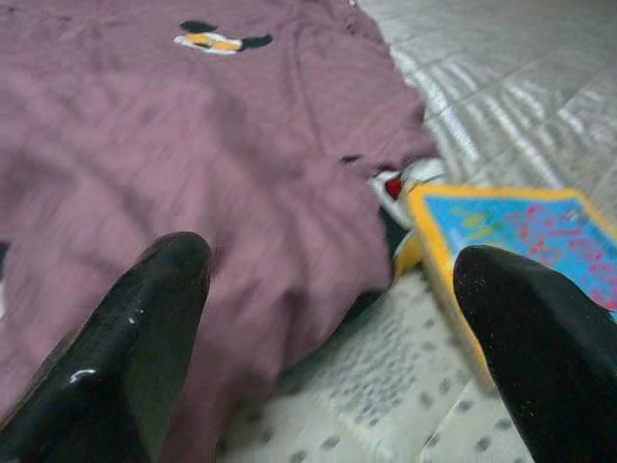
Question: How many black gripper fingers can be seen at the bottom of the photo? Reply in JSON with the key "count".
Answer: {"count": 2}

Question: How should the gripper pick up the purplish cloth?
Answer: Pinch a raised fold gently and lift slowly so that the fabric doesn't snag or drag other things along.

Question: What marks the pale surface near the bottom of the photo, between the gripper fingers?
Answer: It has a pattern of small grey spots.

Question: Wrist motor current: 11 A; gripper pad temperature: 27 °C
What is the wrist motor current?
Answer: 11 A

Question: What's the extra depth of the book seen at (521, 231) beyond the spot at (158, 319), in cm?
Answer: 24.3 centimetres

